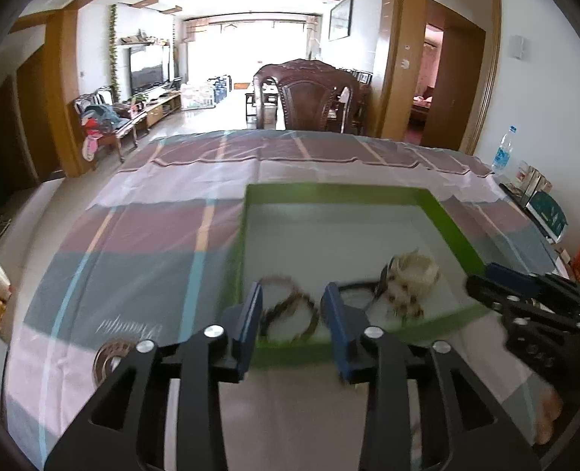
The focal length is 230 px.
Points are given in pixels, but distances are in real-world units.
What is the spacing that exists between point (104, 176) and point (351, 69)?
3437 millimetres

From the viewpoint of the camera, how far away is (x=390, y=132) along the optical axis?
1.981 metres

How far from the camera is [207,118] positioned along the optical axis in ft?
10.860

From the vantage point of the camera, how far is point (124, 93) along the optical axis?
244.3cm

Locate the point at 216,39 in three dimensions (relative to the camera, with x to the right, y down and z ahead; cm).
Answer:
(-168.0, -438.8, 360.3)

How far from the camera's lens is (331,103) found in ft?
2.793

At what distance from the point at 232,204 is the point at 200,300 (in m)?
0.178

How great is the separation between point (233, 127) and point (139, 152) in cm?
276.3

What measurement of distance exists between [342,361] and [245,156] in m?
0.502

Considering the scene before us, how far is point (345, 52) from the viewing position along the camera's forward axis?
2653mm

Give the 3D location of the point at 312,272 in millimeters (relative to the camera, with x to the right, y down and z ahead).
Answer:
(27, 44, 273)

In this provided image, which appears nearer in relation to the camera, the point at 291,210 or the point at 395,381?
the point at 395,381

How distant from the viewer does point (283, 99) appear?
83.4 cm

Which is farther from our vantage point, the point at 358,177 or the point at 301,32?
the point at 301,32

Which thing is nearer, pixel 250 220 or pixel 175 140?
pixel 250 220

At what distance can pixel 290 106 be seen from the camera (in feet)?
2.796

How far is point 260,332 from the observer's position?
0.213 meters
